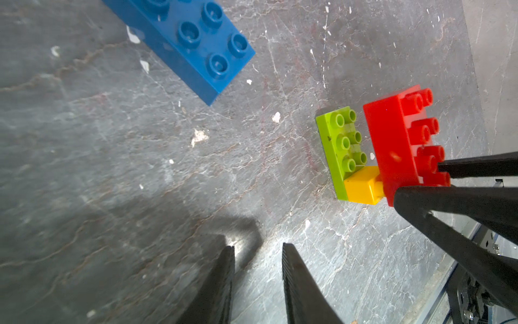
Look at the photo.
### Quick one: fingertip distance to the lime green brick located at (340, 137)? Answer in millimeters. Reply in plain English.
The gap between the jaw tips and the lime green brick located at (340, 137) is about 93 millimeters.

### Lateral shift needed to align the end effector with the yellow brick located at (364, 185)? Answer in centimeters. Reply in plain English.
Measured sideways from the fingers, the position of the yellow brick located at (364, 185) is 7.0 centimeters to the right.

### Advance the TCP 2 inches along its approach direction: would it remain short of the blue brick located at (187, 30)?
No.

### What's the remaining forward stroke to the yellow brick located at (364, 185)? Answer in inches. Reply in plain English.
The yellow brick located at (364, 185) lies ahead of the gripper tips, along the gripper axis, by 1.4 inches.

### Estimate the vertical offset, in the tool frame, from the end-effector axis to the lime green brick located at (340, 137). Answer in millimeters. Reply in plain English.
The up/down offset of the lime green brick located at (340, 137) from the tool axis, in the tool frame, is 39 millimeters up.

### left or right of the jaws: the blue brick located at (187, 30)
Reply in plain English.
To bring the tool in line with the blue brick located at (187, 30), nudge it left.

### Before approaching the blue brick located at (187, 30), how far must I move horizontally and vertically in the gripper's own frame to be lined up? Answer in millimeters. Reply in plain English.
In the gripper's frame, pointing the fingers straight at the blue brick located at (187, 30) calls for a shift of 30 millimeters to the left and 97 millimeters up.

